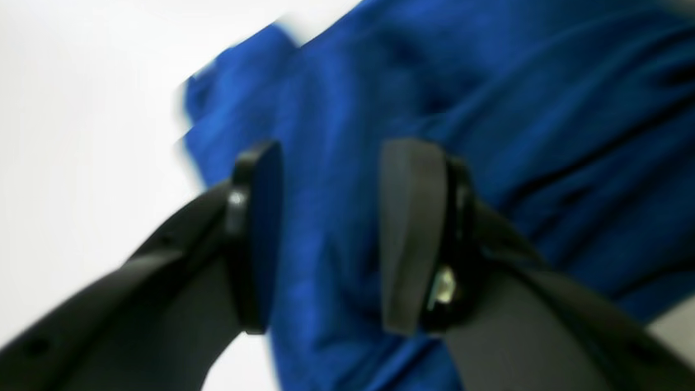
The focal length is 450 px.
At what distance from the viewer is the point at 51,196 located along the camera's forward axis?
0.918ft

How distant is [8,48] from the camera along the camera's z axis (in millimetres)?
325

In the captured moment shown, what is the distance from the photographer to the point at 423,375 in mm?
160

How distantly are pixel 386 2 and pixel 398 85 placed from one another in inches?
1.45

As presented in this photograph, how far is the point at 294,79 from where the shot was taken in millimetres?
184

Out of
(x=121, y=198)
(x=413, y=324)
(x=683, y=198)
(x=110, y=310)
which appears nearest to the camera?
(x=110, y=310)

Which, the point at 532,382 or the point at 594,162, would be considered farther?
the point at 594,162

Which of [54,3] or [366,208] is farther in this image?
[54,3]

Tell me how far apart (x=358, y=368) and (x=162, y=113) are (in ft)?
0.607

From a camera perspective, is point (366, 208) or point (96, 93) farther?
point (96, 93)

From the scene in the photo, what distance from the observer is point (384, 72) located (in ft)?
0.578

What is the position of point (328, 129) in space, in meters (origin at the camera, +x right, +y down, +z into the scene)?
(-0.007, -0.025, 0.173)

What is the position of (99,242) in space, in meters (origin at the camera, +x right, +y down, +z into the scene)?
(-0.144, 0.027, 0.259)

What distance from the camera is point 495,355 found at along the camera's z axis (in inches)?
3.19

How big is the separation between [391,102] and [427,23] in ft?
0.110

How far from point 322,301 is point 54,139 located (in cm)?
23.1

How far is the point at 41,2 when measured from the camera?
321 mm

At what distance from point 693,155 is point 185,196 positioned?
0.726 feet

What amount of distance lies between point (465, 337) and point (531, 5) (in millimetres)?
120

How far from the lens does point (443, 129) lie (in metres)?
0.157

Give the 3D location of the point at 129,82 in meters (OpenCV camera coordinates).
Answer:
(-0.133, -0.069, 0.275)

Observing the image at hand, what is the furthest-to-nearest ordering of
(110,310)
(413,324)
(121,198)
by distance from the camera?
1. (121,198)
2. (413,324)
3. (110,310)

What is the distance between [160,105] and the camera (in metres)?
0.263
